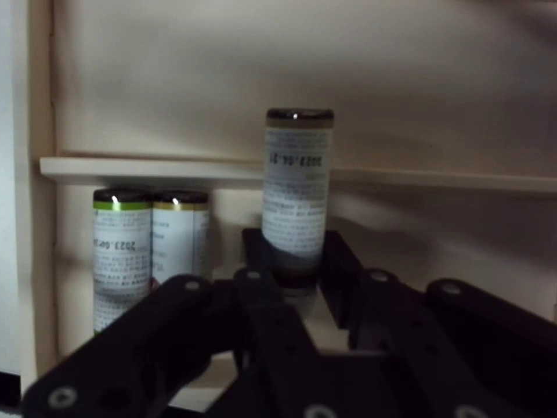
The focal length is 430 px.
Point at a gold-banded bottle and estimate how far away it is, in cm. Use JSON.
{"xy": [180, 244], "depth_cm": 16.8}
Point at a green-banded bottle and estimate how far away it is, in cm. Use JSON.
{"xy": [122, 262], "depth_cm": 16.4}
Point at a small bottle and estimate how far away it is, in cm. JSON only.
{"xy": [297, 191], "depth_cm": 15.0}
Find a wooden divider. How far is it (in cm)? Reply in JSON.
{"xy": [144, 169], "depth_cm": 16.1}
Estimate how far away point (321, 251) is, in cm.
16.0
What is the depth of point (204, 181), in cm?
17.1
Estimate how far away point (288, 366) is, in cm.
8.2
